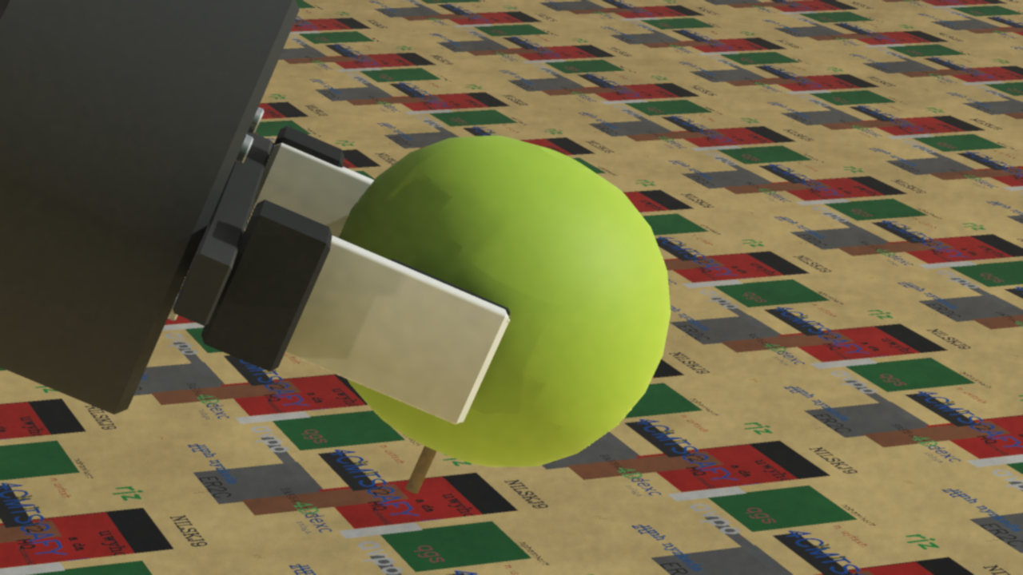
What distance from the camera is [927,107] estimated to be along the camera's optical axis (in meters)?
2.175

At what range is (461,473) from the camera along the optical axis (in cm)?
131.2

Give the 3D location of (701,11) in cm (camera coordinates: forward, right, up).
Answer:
(256.0, 18.0, 26.1)

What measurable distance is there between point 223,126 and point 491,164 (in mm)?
51

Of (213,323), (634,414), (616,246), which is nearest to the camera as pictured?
(213,323)

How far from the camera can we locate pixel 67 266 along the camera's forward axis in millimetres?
446

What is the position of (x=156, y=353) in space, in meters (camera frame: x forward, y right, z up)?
(1.479, -0.194, -0.036)

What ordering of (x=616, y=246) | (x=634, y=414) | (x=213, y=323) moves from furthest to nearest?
(x=634, y=414)
(x=616, y=246)
(x=213, y=323)

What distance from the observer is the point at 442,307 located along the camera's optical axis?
0.451 metres

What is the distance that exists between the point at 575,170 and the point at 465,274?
0.033m

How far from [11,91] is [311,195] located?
0.090 metres

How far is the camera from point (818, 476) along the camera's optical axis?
52.21 inches

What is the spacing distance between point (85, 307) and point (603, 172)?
1482mm

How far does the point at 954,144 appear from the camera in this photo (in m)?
2.046

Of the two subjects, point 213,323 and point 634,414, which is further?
point 634,414

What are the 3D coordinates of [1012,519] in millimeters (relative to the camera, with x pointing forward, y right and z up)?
(1278, 237, -110)

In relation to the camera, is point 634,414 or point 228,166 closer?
point 228,166

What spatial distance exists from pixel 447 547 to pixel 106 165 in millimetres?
789

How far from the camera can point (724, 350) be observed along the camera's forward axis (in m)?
1.522

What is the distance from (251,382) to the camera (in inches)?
56.57

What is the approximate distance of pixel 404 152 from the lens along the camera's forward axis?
1.958 metres

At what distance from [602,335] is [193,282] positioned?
0.079 meters

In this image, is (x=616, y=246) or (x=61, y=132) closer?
(x=61, y=132)
